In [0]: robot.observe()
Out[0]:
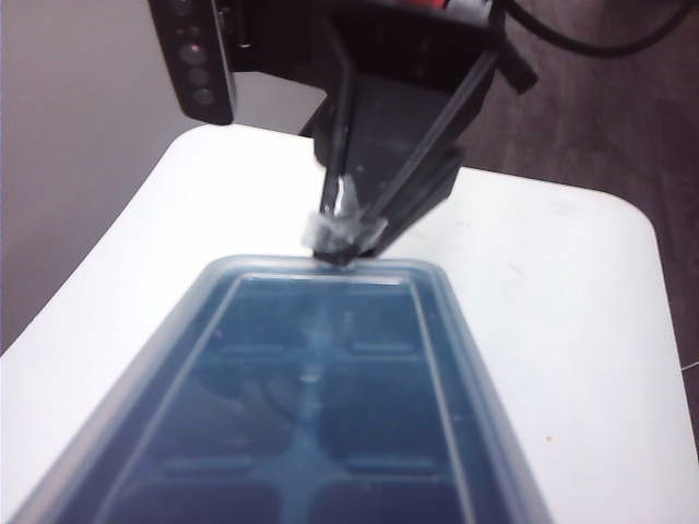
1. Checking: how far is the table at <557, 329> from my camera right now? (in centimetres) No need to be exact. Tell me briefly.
Approximately 36 centimetres.
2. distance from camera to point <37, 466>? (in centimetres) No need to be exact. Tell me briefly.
Estimated at 28 centimetres.
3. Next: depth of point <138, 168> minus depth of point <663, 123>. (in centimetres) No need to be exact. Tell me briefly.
Around -100 centimetres, I think.
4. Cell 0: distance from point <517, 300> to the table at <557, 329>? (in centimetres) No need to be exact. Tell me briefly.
Looks like 3 centimetres.
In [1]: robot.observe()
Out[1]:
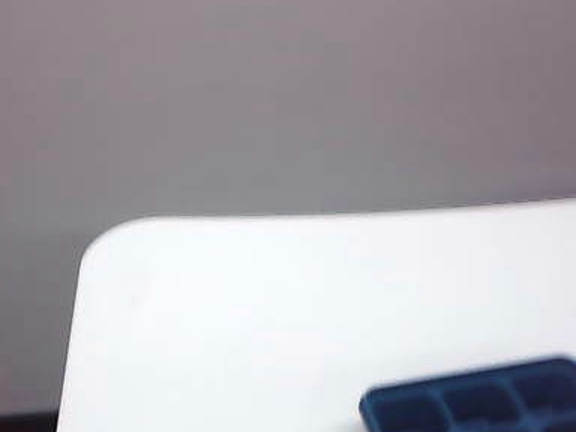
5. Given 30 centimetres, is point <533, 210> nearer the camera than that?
nope
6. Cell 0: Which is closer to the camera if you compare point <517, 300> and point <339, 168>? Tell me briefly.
Point <339, 168> is the nearer one.
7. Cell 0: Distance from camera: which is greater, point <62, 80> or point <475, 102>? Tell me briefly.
That's point <62, 80>.
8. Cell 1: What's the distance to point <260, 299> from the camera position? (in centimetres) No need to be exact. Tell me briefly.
I'd say 41 centimetres.
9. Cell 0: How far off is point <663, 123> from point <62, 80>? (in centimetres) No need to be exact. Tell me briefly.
Somewhere around 196 centimetres.
